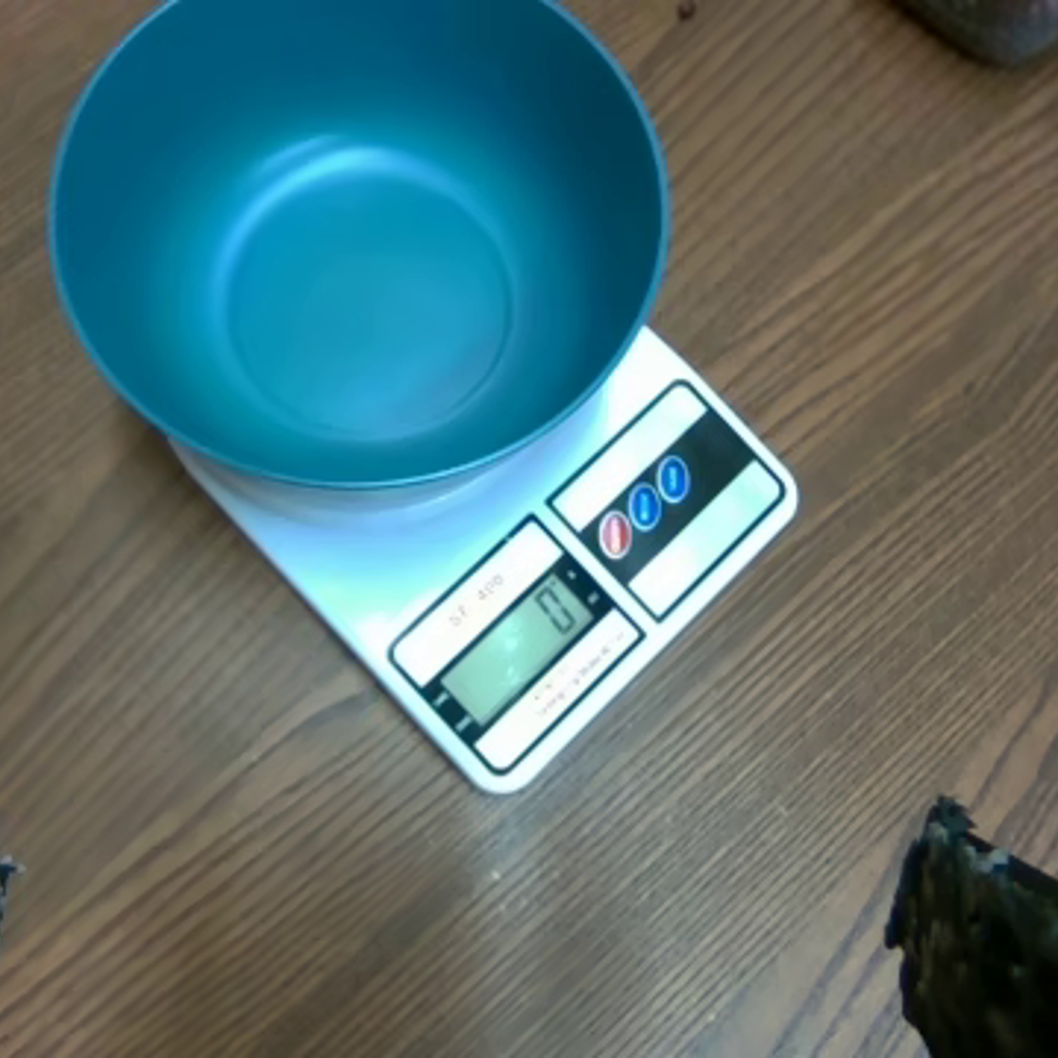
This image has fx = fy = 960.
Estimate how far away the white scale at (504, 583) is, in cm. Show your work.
Real size ≈ 15.1 cm
Edge pixels: (340, 633), (658, 336)
Size in pixels = √((658 - 340)² + (633 - 336)²) = 435 px
Distance from the camera = focal length × real size / size in pixels = 960 × 15.1 / 435 = 33.3 cm
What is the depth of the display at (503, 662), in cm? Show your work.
Real size ≈ 5.1 cm
Edge pixels: (461, 705), (571, 595)
Size in pixels = √((571 - 461)² + (705 - 595)²) = 156 px
Distance from the camera = focal length × real size / size in pixels = 960 × 5.1 / 156 = 31.4 cm
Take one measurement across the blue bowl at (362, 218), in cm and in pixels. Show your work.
Real size ≈ 16.3 cm
Edge pixels: (51, 243), (665, 243)
Size in pixels = 665 - 51 = 614 px
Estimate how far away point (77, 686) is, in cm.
31.9
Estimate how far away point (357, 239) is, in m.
0.320
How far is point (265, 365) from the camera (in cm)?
30.8
